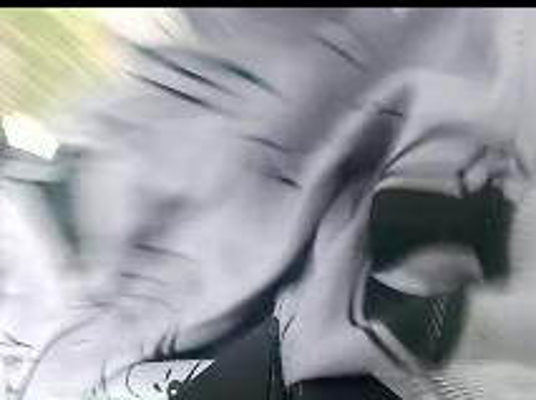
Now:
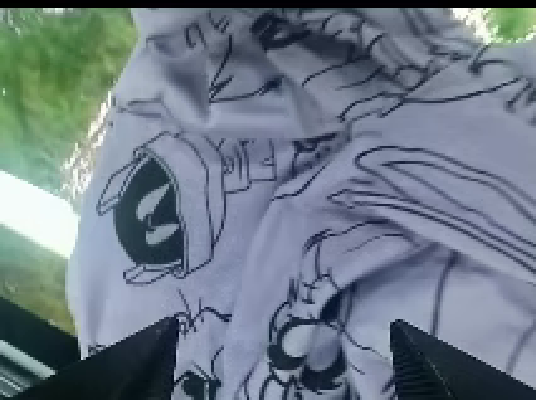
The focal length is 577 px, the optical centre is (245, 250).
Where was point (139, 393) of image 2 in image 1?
on the gripper
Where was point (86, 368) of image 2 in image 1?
on the gripper
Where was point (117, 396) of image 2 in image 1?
on the gripper
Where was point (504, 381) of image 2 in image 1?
on the gripper
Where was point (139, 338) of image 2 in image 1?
on the gripper
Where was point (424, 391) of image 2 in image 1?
on the gripper
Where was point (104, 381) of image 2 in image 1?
on the gripper
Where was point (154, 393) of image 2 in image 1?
on the gripper
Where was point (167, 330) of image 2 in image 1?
on the gripper
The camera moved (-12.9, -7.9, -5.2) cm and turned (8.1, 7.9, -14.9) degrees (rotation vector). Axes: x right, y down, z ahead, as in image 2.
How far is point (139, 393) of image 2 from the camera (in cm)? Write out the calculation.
Same point in image 1: it moves with the camera, so can't triangulate
Estimated depth ≈ 13.6 cm
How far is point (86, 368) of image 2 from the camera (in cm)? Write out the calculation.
Same point in image 1: it moves with the camera, so can't triangulate
Estimated depth ≈ 12.6 cm
